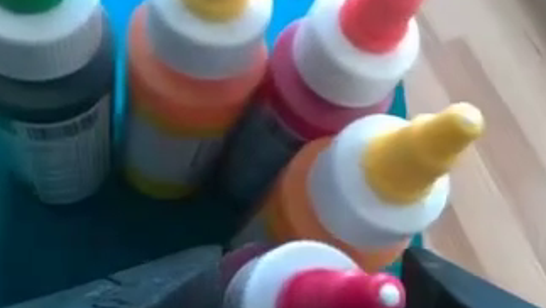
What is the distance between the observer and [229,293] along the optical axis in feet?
0.323

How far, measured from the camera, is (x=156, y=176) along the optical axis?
0.178m

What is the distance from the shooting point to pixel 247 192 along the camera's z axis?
189 millimetres

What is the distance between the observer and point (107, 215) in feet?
0.628

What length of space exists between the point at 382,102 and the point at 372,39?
20 mm

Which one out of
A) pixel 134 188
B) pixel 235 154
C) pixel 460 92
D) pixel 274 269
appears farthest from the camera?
pixel 460 92

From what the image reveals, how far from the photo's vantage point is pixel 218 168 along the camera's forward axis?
187mm

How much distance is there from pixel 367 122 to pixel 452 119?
0.023 meters

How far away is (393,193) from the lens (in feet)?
0.367

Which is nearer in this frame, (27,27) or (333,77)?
(27,27)

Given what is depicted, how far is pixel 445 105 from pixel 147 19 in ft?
0.570

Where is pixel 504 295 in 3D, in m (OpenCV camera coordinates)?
(0.034, 0.021, 0.081)

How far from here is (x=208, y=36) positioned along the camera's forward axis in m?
0.118

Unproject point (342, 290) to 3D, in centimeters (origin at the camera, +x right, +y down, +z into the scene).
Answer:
(1.0, 2.0, 8.1)

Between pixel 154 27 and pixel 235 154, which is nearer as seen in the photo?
pixel 154 27

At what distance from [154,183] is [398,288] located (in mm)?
121

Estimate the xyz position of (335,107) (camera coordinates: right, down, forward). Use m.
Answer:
(0.015, -0.011, 0.136)

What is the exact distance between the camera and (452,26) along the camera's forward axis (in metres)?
0.276

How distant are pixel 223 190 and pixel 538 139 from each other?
0.529 feet

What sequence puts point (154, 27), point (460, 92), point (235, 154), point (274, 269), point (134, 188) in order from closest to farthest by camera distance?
point (274, 269) → point (154, 27) → point (235, 154) → point (134, 188) → point (460, 92)

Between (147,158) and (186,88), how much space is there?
0.044 meters

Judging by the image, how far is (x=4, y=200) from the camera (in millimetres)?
182

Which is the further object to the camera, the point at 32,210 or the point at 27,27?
the point at 32,210
